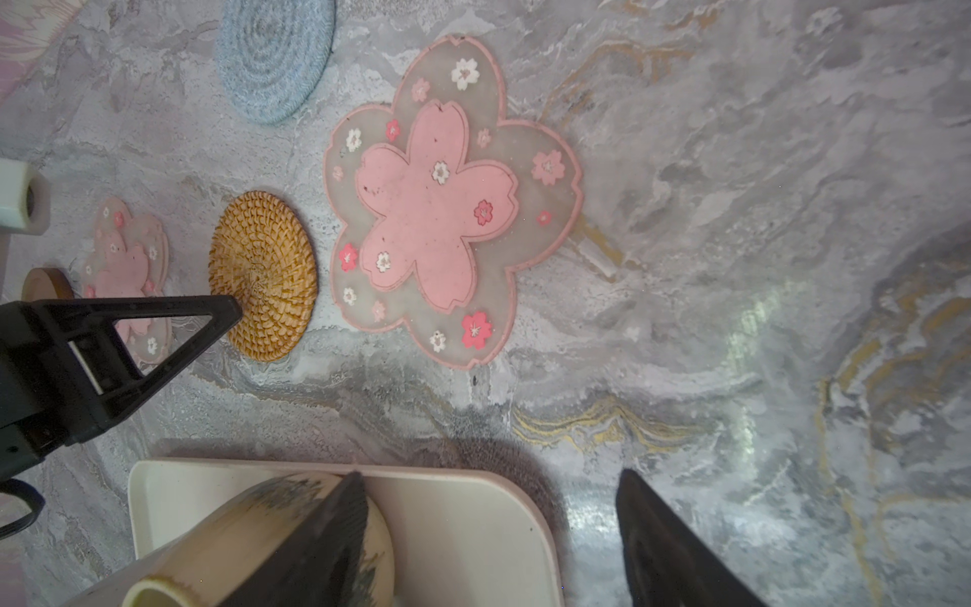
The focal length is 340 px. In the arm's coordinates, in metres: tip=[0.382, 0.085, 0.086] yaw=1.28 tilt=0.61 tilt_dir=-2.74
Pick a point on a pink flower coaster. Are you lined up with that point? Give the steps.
Pink flower coaster: pixel (453, 186)
Going straight down, the gripper lands at: (547, 408)
Offset right in the image ≈ -0.047 m
Offset up in the image ≈ 0.103 m
Image right, in the arm's axes = (cos(yaw), sin(yaw)) = (cos(1.28), sin(1.28)) = (0.287, 0.958)
Image up, in the arm's axes = (-sin(yaw), cos(yaw)) = (-0.958, 0.287)
Move = offset right · image right + offset up · image up = -0.047 · (0.287, 0.958) + 0.103 · (-0.958, 0.287) = (-0.112, -0.015) m
New position = tip + move = (0.382, 0.085) + (-0.112, -0.015) = (0.270, 0.070) m
Length of the move = √((-0.112)² + (-0.015)²) = 0.113 m
Lined up (within 0.02 m)? 0.113 ≥ 0.02, so no
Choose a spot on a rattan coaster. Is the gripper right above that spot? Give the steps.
Rattan coaster: pixel (261, 254)
Going straight down, the gripper lands at: (547, 408)
Offset right in the image ≈ -0.193 m
Offset up in the image ≈ 0.077 m
Image right, in the arm's axes = (cos(yaw), sin(yaw)) = (cos(1.28), sin(1.28)) = (0.287, 0.958)
Image up, in the arm's axes = (-sin(yaw), cos(yaw)) = (-0.958, 0.287)
Move = offset right · image right + offset up · image up = -0.193 · (0.287, 0.958) + 0.077 · (-0.958, 0.287) = (-0.129, -0.163) m
New position = tip + move = (0.382, 0.085) + (-0.129, -0.163) = (0.253, -0.078) m
Length of the move = √((-0.129)² + (-0.163)²) = 0.208 m
Lined up (within 0.02 m)? 0.208 ≥ 0.02, so no
